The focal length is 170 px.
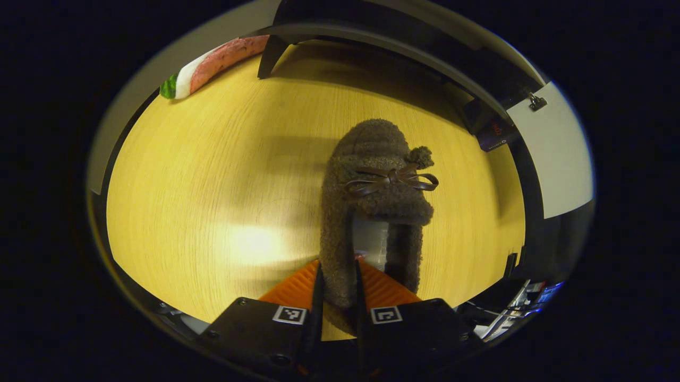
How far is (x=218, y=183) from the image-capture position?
0.482 ft

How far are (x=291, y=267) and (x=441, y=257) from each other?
20.0cm

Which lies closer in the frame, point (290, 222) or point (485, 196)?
point (290, 222)

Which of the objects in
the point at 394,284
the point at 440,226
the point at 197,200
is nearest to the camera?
the point at 394,284

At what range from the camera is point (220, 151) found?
154 mm

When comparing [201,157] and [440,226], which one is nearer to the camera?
[201,157]

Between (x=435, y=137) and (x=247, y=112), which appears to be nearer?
(x=247, y=112)

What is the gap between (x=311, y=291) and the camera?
0.088m

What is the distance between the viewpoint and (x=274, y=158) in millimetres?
168

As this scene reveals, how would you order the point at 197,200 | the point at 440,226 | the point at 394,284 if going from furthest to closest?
the point at 440,226, the point at 197,200, the point at 394,284

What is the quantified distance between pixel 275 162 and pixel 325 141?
62 mm

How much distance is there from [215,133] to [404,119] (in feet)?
0.893

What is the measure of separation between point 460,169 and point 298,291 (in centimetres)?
30.9

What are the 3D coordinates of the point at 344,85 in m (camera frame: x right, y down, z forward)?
(0.006, -0.198, 0.222)

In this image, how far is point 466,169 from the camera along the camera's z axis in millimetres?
250

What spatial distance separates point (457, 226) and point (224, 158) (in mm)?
333

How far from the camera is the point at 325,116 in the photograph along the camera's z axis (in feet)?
0.644

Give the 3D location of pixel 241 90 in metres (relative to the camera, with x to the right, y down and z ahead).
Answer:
(-0.147, -0.174, 0.176)

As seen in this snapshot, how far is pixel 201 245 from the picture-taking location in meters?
0.126

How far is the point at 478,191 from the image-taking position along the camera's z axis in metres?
0.249

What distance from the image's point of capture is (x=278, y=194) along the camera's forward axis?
16.1 centimetres

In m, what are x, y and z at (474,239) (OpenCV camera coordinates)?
(0.236, 0.092, 0.223)

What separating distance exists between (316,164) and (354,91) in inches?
6.32
